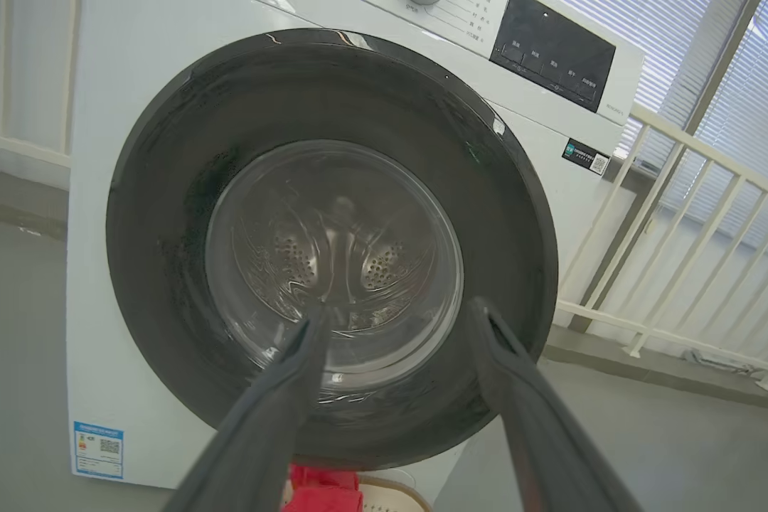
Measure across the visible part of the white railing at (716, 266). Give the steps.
Actual size ≈ 75.8 cm
Opposite edges: (672, 342), (767, 179)
Size in the image = √((767 − 672)² + (342 − 179)²) = 189 px
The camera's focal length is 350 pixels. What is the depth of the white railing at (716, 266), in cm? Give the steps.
Depth = focal length × actual size / size in the image = 350 × 75.8 / 189 = 140.4 cm
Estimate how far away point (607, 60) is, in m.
0.40
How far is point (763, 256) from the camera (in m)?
1.45
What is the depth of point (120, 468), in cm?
45.8
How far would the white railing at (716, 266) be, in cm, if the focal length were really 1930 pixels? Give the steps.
Depth = focal length × actual size / size in the image = 1930 × 75.8 / 189 = 774.0 cm
